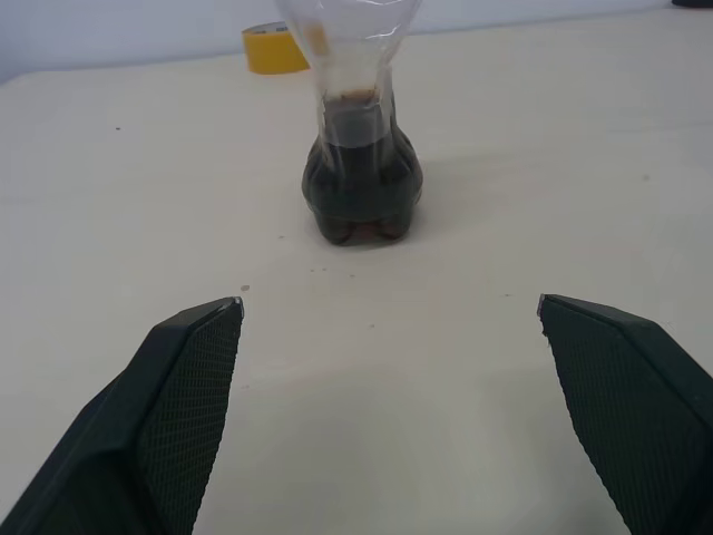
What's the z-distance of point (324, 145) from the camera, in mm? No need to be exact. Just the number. 182
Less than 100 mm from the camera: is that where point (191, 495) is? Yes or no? Yes
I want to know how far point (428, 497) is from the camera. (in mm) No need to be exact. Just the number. 107
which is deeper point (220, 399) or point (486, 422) point (486, 422)
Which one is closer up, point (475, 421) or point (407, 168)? point (475, 421)
